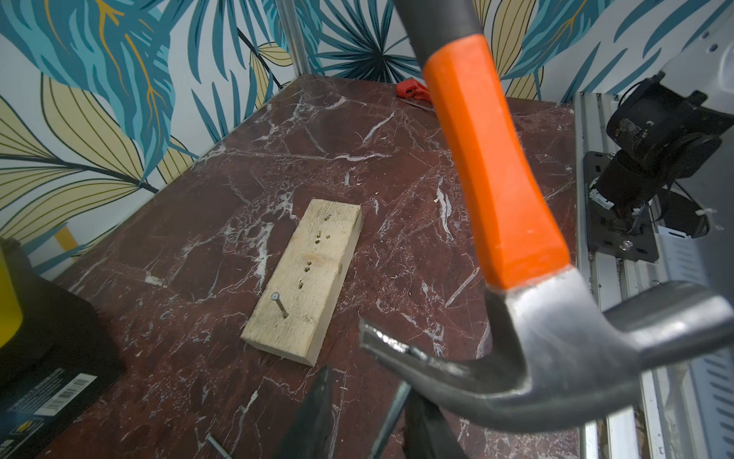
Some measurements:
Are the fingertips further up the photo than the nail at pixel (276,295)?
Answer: Nope.
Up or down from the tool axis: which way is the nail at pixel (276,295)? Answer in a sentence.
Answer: To aim directly at the nail at pixel (276,295), the end effector must shift, in its own frame, down.
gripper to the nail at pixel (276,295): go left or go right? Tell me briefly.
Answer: Hmm, left.
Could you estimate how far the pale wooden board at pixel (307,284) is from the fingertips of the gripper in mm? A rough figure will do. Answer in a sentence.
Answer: It's 227 mm.
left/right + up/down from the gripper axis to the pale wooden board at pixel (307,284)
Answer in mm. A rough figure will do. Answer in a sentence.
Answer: It's 71 mm to the left and 109 mm down in the gripper's frame.
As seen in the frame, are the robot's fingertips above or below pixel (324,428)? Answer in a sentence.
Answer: The robot's fingertips appear above pixel (324,428) in the frame.
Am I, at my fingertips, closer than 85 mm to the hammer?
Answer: yep
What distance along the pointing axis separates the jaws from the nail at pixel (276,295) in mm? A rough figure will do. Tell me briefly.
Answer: The nail at pixel (276,295): 136 mm.
